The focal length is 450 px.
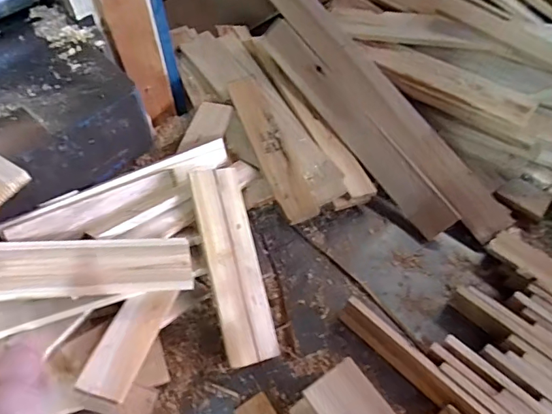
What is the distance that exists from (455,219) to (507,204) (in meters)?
0.119

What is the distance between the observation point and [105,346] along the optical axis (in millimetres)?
572

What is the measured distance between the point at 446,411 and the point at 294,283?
29.3 centimetres

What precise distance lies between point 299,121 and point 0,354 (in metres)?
0.610

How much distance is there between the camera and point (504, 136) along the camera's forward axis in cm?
78.5

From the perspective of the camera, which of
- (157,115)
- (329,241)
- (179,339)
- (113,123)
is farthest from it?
(157,115)

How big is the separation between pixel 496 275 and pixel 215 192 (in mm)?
484

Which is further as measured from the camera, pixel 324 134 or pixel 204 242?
pixel 324 134

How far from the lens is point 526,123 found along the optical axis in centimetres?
78.3

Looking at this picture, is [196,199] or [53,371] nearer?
[53,371]

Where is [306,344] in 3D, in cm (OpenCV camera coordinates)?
(4.7, 21.5, 69.9)

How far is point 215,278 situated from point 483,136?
1.787 feet

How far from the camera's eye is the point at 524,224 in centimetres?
81.7

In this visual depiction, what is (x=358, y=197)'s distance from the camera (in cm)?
81.0

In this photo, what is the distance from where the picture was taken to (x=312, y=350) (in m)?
0.694

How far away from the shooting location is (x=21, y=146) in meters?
0.586

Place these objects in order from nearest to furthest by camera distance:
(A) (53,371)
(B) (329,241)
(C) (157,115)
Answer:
(A) (53,371)
(B) (329,241)
(C) (157,115)

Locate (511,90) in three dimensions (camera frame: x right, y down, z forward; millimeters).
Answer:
(429, -212, 811)

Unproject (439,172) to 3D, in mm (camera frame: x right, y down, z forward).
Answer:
(292, -62, 794)

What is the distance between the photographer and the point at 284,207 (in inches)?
29.92

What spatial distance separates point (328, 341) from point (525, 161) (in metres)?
0.485

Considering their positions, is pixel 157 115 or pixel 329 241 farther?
pixel 157 115

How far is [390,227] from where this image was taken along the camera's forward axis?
0.824 metres
